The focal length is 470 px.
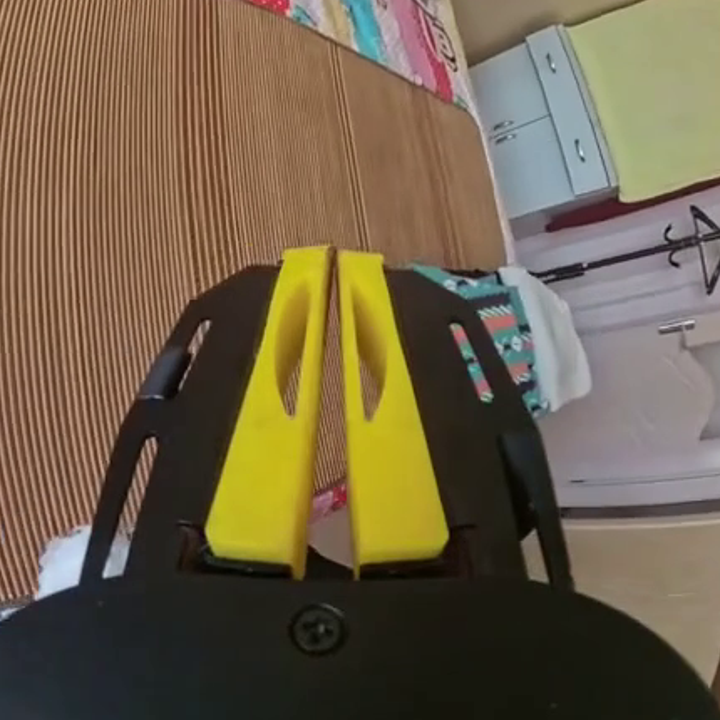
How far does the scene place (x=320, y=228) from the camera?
0.699 meters

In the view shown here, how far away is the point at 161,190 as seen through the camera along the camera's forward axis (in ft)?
1.630

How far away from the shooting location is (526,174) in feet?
6.662

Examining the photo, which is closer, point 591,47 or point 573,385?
point 573,385

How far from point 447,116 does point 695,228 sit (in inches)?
64.70

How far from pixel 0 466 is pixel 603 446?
2.720m

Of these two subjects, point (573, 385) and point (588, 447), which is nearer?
point (573, 385)

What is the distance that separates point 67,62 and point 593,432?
2770 mm

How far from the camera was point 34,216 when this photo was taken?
0.385 m

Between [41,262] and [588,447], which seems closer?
[41,262]

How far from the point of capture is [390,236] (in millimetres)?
837

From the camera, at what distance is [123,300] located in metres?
0.459

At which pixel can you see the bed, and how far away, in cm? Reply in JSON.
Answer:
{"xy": [34, 146], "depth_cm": 38.0}

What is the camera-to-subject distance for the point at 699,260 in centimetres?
194.9

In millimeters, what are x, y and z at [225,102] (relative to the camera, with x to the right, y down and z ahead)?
(-188, -349, 565)

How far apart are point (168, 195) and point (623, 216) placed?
2329 millimetres

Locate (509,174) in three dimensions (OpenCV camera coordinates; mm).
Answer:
(736, -865, 2077)

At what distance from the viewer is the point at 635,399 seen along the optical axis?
231.8cm
